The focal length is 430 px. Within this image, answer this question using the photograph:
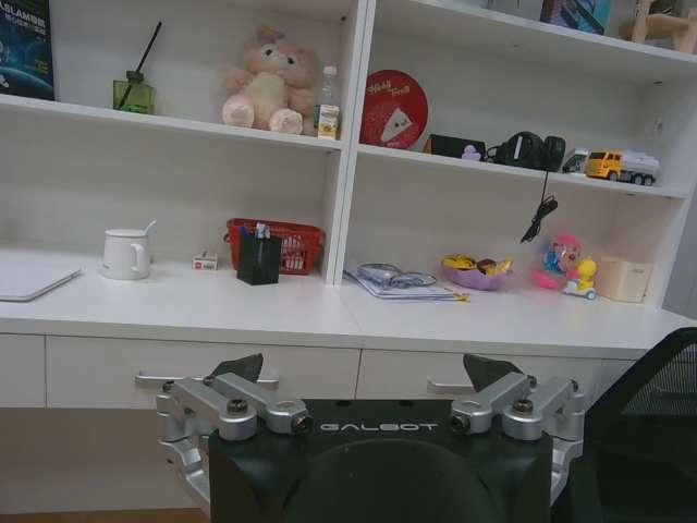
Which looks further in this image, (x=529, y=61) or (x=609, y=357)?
(x=529, y=61)

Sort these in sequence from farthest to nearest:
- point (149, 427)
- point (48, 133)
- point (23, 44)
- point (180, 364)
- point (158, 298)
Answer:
point (149, 427) > point (48, 133) > point (23, 44) > point (158, 298) > point (180, 364)

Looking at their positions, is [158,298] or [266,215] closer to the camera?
[158,298]

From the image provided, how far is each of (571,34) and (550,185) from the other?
0.463m

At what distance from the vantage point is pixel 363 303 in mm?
933

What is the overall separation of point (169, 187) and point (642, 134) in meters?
1.452

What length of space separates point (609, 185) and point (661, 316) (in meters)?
0.391

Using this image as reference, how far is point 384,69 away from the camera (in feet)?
3.933

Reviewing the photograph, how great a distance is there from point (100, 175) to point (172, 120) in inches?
14.12

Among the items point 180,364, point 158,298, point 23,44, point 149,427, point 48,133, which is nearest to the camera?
point 180,364

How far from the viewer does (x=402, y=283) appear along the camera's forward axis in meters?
1.065

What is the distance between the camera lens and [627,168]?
1.212m

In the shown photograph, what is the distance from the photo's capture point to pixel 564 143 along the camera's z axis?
44.18 inches

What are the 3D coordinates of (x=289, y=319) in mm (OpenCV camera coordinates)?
(-98, 101, 771)

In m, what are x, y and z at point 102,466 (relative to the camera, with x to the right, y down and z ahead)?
(-0.711, 0.600, 1.246)

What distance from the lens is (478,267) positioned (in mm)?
1199

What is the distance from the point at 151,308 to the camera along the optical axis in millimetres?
737

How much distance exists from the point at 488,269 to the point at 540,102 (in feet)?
1.822

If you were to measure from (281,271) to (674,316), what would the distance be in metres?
1.100

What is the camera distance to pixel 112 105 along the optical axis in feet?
3.583

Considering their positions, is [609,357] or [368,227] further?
[368,227]

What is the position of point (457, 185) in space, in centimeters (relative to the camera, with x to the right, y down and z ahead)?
(35.1, -24.0, 130.5)

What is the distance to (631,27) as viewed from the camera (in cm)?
115.6
